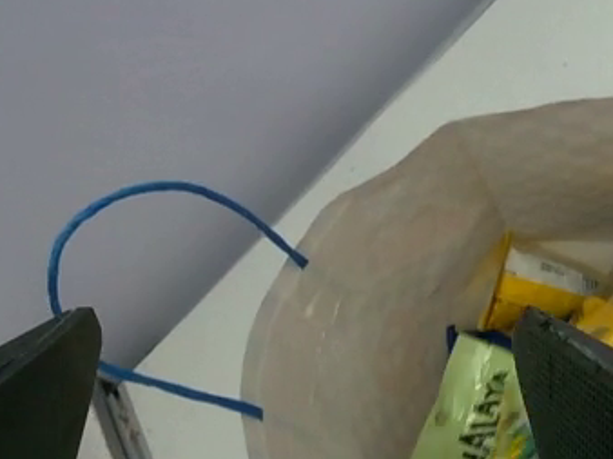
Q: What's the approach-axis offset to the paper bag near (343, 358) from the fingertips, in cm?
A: 10 centimeters
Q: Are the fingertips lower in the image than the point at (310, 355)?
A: no
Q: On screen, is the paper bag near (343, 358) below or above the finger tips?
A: below
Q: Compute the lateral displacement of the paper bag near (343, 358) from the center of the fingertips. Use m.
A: right 0.02 meters
